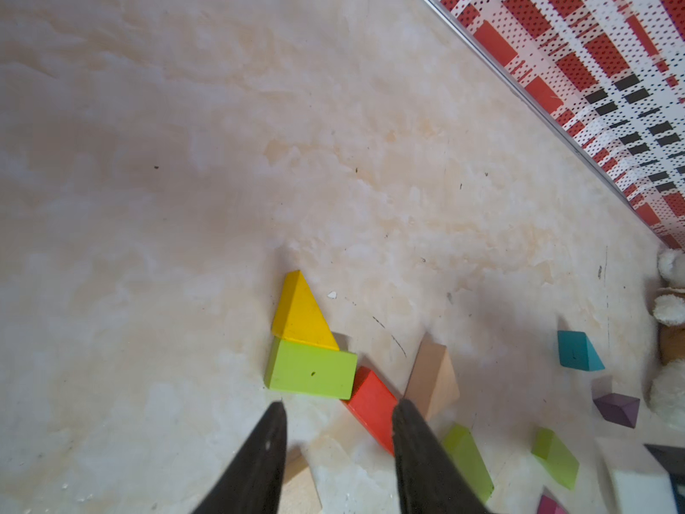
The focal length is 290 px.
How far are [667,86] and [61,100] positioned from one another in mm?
641

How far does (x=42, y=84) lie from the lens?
15.5cm

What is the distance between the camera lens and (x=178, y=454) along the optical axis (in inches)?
6.54

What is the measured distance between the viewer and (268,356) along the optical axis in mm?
196

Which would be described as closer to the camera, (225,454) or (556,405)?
(225,454)

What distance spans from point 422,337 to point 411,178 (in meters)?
0.138

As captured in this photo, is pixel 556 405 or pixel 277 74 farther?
pixel 556 405

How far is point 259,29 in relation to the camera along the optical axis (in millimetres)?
219

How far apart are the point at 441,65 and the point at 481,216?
15.9 centimetres

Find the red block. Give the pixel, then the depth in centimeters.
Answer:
[370,407], 21.1 centimeters

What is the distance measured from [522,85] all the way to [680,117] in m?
0.221

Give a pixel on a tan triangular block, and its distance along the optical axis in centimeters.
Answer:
(433, 382), 23.0 centimeters

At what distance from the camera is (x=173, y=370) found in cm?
16.9

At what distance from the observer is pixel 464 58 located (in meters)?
0.336

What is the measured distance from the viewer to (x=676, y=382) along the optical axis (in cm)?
43.4

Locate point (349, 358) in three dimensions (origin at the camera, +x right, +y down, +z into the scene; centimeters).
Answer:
(0.5, 6.8, 20.7)

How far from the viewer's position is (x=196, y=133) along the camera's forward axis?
0.189 metres

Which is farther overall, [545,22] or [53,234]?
[545,22]

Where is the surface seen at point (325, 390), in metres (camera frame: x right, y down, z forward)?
(-0.012, 0.085, 0.197)
